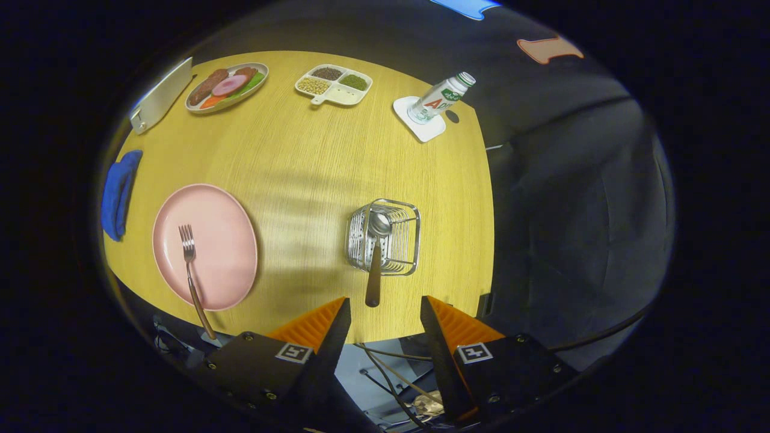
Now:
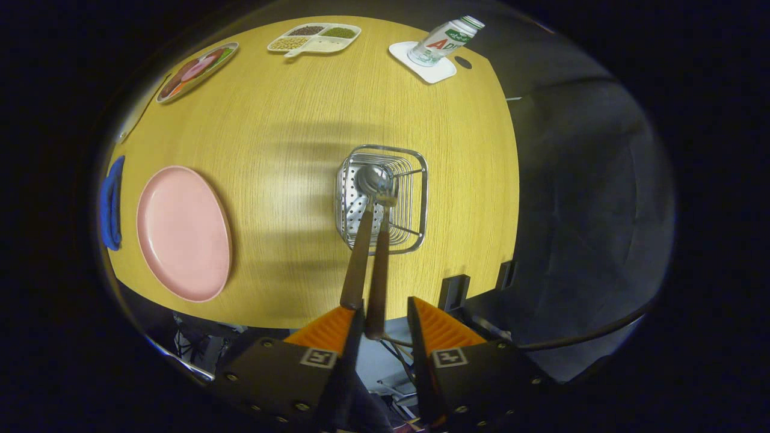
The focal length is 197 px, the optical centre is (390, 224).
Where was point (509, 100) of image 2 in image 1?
[489, 149]
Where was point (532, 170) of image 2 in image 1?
[508, 214]
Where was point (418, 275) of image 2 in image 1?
[409, 302]
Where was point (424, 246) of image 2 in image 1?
[414, 278]
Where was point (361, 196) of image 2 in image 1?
[367, 237]
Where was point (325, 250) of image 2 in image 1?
[335, 278]
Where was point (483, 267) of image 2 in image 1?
[464, 298]
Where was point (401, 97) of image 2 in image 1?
[400, 156]
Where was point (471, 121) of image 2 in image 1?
[454, 175]
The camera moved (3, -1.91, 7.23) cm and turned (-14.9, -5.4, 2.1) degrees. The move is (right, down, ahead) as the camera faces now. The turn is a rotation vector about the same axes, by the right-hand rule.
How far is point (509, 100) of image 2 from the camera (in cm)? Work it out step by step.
Match in image 1: (489, 149)
Lens distortion: too large to triangulate
Depth by eye ≈ 47.7 cm
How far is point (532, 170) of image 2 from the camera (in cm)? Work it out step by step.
Match in image 1: (508, 214)
Lens distortion: too large to triangulate
Depth by eye ≈ 57.6 cm
